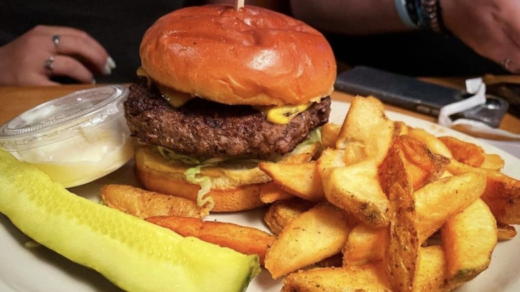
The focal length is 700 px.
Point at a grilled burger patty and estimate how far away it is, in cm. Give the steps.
Location: (217, 127)
Edge pixels: (127, 119), (325, 123)
Size in pixels = √((325 − 127)² + (123 − 119)²) = 198 px
Actual size ≈ 11.3 cm
Distance from the camera = focal length × actual size ÷ size in pixels = 700 × 11.3 ÷ 198 = 39.9 cm
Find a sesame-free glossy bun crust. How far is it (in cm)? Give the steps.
Location: (239, 55)
Edge pixels: (141, 43), (335, 67)
Size in pixels = √((335 − 141)² + (67 − 43)²) = 195 px
Actual size ≈ 11.0 cm
Distance from the camera = focal length × actual size ÷ size in pixels = 700 × 11.0 ÷ 195 = 39.5 cm
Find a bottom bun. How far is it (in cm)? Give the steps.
Location: (220, 179)
Edge pixels: (136, 167), (259, 193)
Size in pixels = √((259 − 136)² + (193 − 167)²) = 126 px
Actual size ≈ 7.4 cm
Distance from the camera = focal length × actual size ÷ size in pixels = 700 × 7.4 ÷ 126 = 41.1 cm
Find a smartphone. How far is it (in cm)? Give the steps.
Location: (416, 94)
Edge pixels: (337, 77), (505, 113)
Size in pixels = √((505 − 337)² + (113 − 77)²) = 172 px
Actual size ≈ 14.5 cm
Distance from the camera = focal length × actual size ÷ size in pixels = 700 × 14.5 ÷ 172 = 59.0 cm
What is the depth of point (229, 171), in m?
0.405
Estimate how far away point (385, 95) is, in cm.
58.5
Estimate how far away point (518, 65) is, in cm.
62.3
